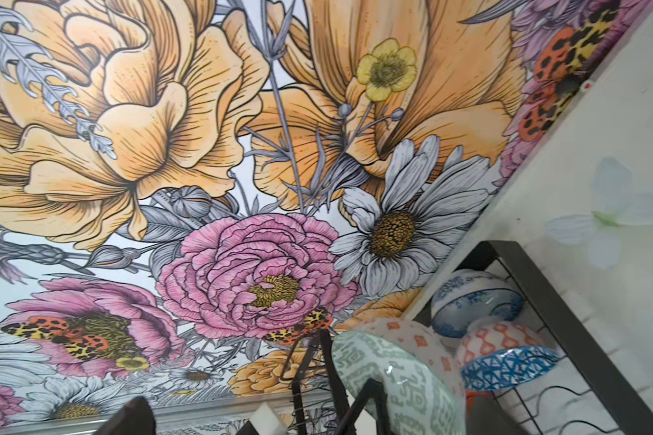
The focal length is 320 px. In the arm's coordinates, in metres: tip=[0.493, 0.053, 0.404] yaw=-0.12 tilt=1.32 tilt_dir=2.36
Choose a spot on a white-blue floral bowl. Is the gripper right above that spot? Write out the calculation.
White-blue floral bowl: at (486, 288)
Spot straight below the gripper: right of the image
Offset right in the image ≈ -0.211 m
Offset up in the image ≈ 0.035 m
Image right, in the arm's axes = (cos(yaw), sin(yaw)) = (cos(-0.12), sin(-0.12)) = (0.993, -0.120)
Image up, in the arm's axes = (-sin(yaw), cos(yaw)) = (0.120, 0.993)
Move = offset right × image right + offset up × image up = -0.211 × (0.993, -0.120) + 0.035 × (0.120, 0.993) = (-0.205, 0.060) m
Target = tip + move = (0.493, 0.053) + (-0.205, 0.060) = (0.288, 0.113) m
Length of the move = √((-0.205)² + 0.060²) = 0.214 m
Lined up (within 0.02 m)? 0.214 ≥ 0.02, so no
